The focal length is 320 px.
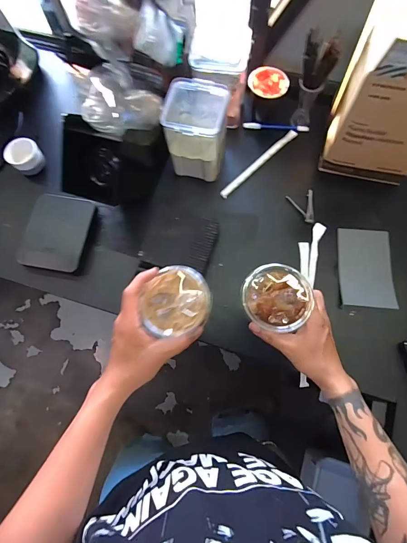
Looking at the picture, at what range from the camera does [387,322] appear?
23.50 inches

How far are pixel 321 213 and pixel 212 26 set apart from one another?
487mm

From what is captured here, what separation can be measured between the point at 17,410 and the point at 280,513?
154.0cm

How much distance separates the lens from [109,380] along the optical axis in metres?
0.40

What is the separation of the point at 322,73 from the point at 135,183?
0.43 meters

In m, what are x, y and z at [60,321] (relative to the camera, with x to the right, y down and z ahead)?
(-0.714, 0.248, 1.589)

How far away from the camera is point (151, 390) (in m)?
1.45

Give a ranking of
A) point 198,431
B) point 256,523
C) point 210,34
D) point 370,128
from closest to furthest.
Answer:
point 256,523, point 370,128, point 210,34, point 198,431

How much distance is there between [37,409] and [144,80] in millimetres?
1490

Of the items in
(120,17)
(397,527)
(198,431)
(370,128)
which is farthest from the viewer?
(198,431)

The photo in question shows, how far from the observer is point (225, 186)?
2.303 feet

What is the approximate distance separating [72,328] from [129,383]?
1288 millimetres

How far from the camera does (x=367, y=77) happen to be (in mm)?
469

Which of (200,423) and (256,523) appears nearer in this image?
(256,523)

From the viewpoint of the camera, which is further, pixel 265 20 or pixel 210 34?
pixel 210 34

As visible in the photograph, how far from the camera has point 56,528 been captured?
13.35 inches

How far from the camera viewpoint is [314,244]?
47.8 centimetres

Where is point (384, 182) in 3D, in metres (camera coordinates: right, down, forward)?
(0.385, -0.189, 0.674)

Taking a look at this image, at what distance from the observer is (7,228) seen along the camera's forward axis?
2.254 feet

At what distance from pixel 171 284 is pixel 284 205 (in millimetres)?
357

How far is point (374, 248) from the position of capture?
2.089 feet

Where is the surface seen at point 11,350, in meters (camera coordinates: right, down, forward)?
(-0.955, 0.393, 1.575)

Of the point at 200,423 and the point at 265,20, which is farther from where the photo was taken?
the point at 200,423
